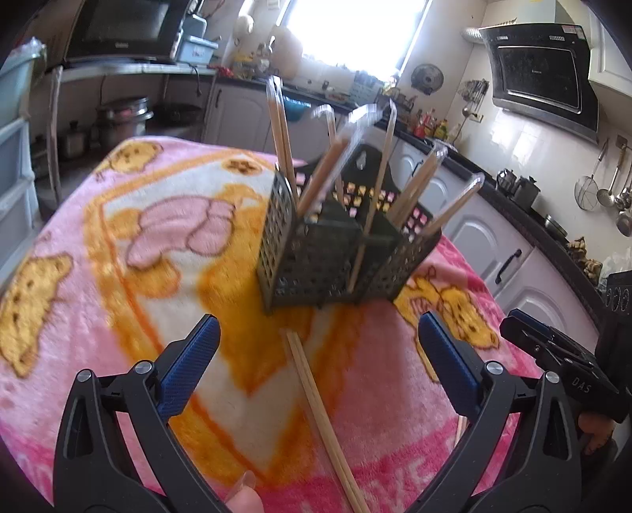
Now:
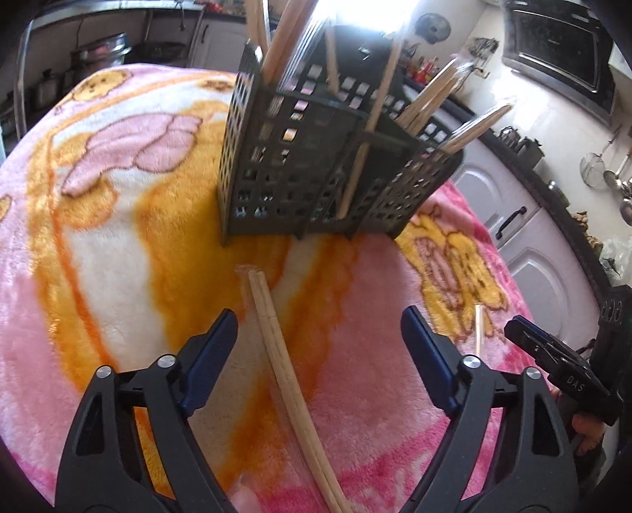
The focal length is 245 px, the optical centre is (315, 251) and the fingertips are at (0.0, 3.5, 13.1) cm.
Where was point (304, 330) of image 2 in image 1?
[326, 372]
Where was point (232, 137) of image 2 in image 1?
[273, 244]
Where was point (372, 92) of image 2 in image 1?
[369, 192]
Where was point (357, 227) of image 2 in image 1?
[362, 296]
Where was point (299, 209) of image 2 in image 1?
[319, 289]
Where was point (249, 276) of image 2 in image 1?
[287, 335]
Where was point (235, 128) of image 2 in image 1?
[275, 238]
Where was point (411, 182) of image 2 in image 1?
[401, 261]
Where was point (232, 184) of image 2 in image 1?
[275, 276]
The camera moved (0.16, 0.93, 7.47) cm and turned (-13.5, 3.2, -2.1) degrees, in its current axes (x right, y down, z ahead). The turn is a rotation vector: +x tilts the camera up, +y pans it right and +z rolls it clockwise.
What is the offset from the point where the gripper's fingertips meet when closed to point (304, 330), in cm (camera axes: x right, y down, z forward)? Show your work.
Match in image 1: (326, 372)
Lens distortion: too large to triangulate
Depth by eye ≈ 14.4 cm
Right of the camera ≈ -0.7 cm
Down from the camera ≈ 4.9 cm
From the fingertips = (right, down, depth) − fingertips = (-0.7, 4.9, 14.4) − (0.0, 3.5, 13.1) = (-0.7, 1.4, 1.3) cm
Is that point where the fingertips would close? maybe
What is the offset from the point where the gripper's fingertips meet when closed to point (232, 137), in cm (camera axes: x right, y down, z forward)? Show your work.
Match in image 1: (273, 244)
Lens distortion: too large to triangulate
Depth by eye ≈ 12.6 cm
Right of the camera ≈ -4.8 cm
Down from the camera ≈ -6.7 cm
From the fingertips = (right, down, depth) − fingertips = (-4.8, -6.7, 12.6) − (0.0, 3.5, 13.1) = (-4.8, -10.2, -0.5) cm
Is that point where the fingertips would close? no
